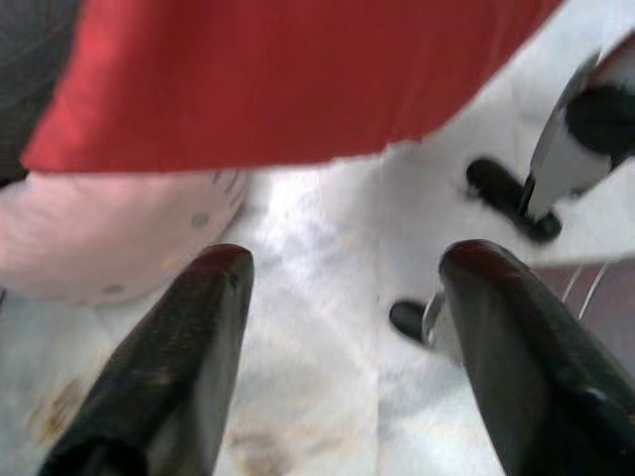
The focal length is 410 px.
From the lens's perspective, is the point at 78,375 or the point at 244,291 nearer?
the point at 244,291

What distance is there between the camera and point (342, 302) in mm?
717

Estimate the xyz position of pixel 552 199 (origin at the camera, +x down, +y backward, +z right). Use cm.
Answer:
(-4.7, -54.4, 31.8)

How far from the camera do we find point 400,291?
2.300ft

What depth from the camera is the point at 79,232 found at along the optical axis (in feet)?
1.511

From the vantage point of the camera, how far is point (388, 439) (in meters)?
0.671

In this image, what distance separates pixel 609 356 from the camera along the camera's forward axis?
0.198ft

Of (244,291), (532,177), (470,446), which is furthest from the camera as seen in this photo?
(470,446)

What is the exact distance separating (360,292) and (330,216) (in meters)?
0.148

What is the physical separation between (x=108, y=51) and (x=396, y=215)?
0.598 metres

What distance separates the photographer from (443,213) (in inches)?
27.90

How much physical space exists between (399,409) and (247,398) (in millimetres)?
271

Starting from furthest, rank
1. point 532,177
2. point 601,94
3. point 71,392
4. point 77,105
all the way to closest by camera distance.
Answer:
1. point 71,392
2. point 532,177
3. point 601,94
4. point 77,105

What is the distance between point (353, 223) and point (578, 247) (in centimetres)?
38.1

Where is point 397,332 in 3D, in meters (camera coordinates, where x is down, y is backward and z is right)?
(0.170, -0.691, 0.134)

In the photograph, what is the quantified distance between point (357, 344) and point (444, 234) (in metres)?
0.245

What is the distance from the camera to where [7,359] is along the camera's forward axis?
2.698 feet

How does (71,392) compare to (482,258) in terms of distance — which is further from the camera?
(71,392)

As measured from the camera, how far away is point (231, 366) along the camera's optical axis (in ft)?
0.247

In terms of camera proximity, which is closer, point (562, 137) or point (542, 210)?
point (562, 137)

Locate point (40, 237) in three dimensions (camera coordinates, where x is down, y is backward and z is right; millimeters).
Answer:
(4, -449, -315)

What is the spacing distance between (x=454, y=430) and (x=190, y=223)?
0.540 m

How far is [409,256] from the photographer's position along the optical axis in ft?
2.319
